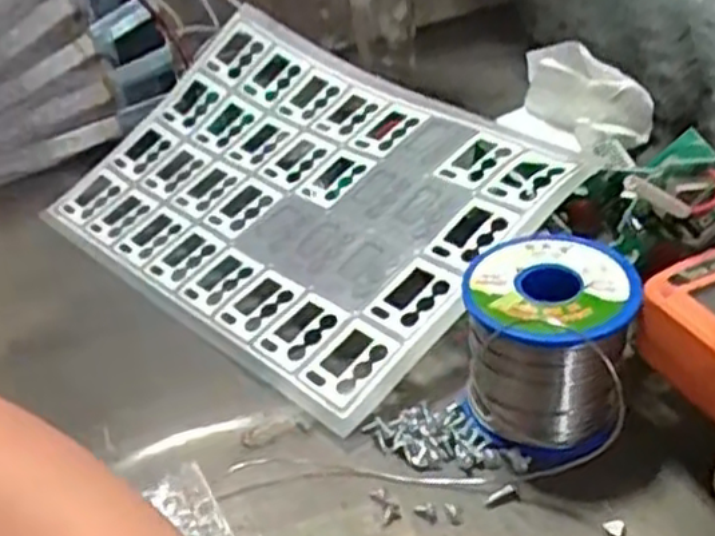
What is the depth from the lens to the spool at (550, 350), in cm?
35.8
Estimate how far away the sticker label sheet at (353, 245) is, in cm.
47.3
